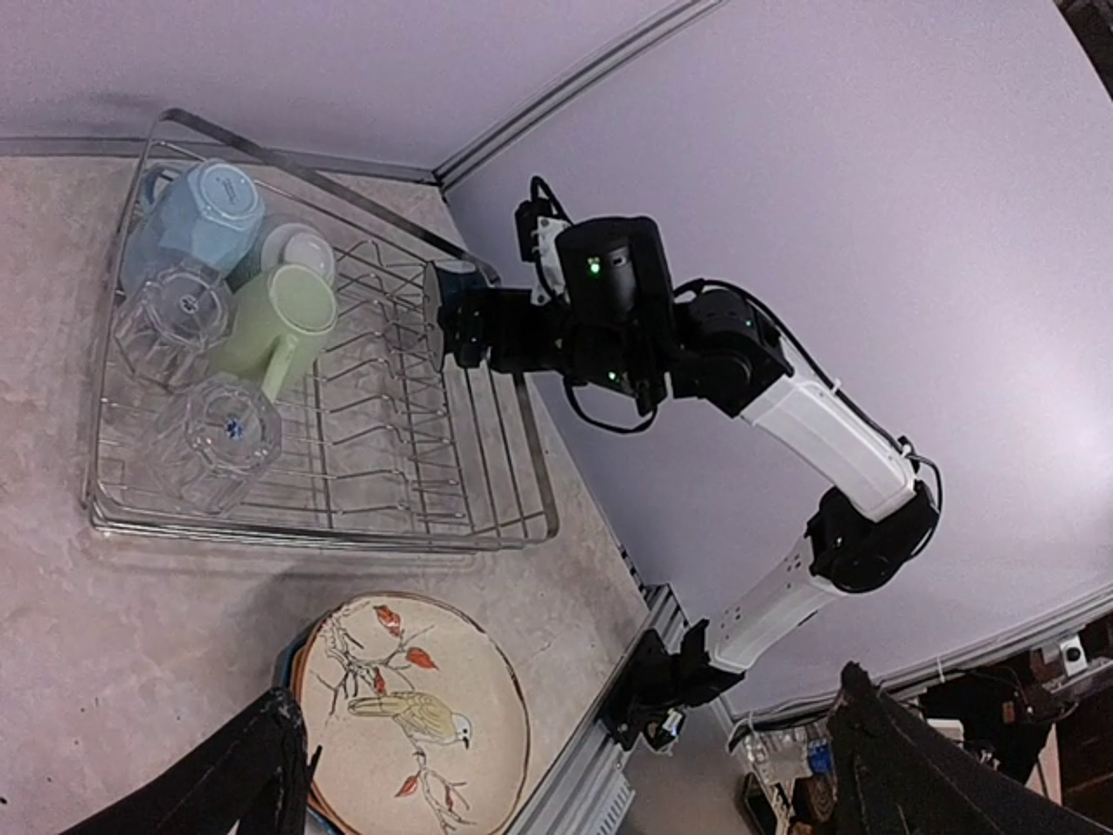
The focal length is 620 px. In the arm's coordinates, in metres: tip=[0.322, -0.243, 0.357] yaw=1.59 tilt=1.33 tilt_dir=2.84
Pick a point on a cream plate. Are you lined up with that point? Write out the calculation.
Cream plate: pixel (411, 700)
Spot straight below the gripper: (102, 753)
Error right in the picture ≈ 0.195 m
Error up in the picture ≈ 0.093 m
Picture right, in the arm's axes = (cos(yaw), sin(yaw)) = (cos(1.59), sin(1.59)) = (-0.019, 1.000)
Picture up, in the arm's axes = (-sin(yaw), cos(yaw)) = (-1.000, -0.019)
Move = error right · picture right + error up · picture up = 0.195 · (-0.019, 1.000) + 0.093 · (-1.000, -0.019) = (-0.097, 0.193) m
New position = tip + move = (0.322, -0.243) + (-0.097, 0.193) = (0.225, -0.050) m
Distance to move = √((-0.097)² + 0.193²) = 0.216 m
Lined up (within 0.02 m)? 0.216 ≥ 0.02, so no
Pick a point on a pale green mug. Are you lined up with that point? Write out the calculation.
Pale green mug: pixel (284, 326)
Spot straight below the gripper: (102, 753)
Error right in the picture ≈ -0.008 m (measured in the arm's xy plane; from this camera angle, the point appears right of the landing spot)
Error up in the picture ≈ 0.264 m
Picture right, in the arm's axes = (cos(yaw), sin(yaw)) = (cos(1.59), sin(1.59)) = (-0.019, 1.000)
Picture up, in the arm's axes = (-sin(yaw), cos(yaw)) = (-1.000, -0.019)
Move = error right · picture right + error up · picture up = -0.008 · (-0.019, 1.000) + 0.264 · (-1.000, -0.019) = (-0.264, -0.013) m
New position = tip + move = (0.322, -0.243) + (-0.264, -0.013) = (0.058, -0.256) m
Distance to move = √((-0.264)² + (-0.013)²) = 0.264 m
Lined up (within 0.02 m)? 0.264 ≥ 0.02, so no
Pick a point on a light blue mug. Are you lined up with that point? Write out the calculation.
Light blue mug: pixel (202, 221)
Spot straight below the gripper: (102, 753)
Error right in the picture ≈ -0.091 m (measured in the arm's xy plane; from this camera angle, the point appears right of the landing spot)
Error up in the picture ≈ 0.290 m
Picture right, in the arm's axes = (cos(yaw), sin(yaw)) = (cos(1.59), sin(1.59)) = (-0.019, 1.000)
Picture up, in the arm's axes = (-sin(yaw), cos(yaw)) = (-1.000, -0.019)
Move = error right · picture right + error up · picture up = -0.091 · (-0.019, 1.000) + 0.290 · (-1.000, -0.019) = (-0.288, -0.097) m
New position = tip + move = (0.322, -0.243) + (-0.288, -0.097) = (0.034, -0.340) m
Distance to move = √((-0.288)² + (-0.097)²) = 0.304 m
Lined up (within 0.02 m)? 0.304 ≥ 0.02, so no
